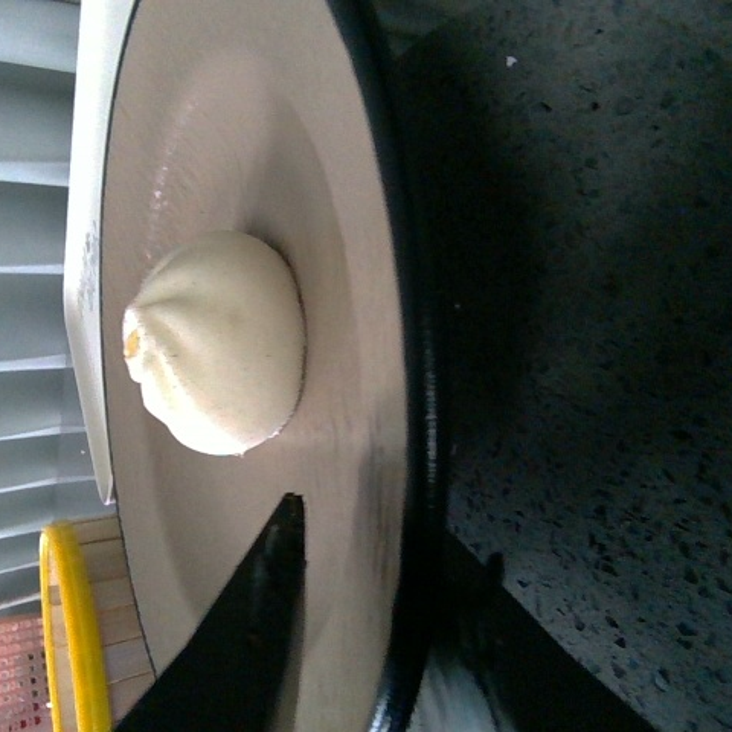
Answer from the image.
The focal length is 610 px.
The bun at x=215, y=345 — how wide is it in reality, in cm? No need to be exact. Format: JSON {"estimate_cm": 4}
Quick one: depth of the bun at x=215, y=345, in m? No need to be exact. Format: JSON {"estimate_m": 0.14}
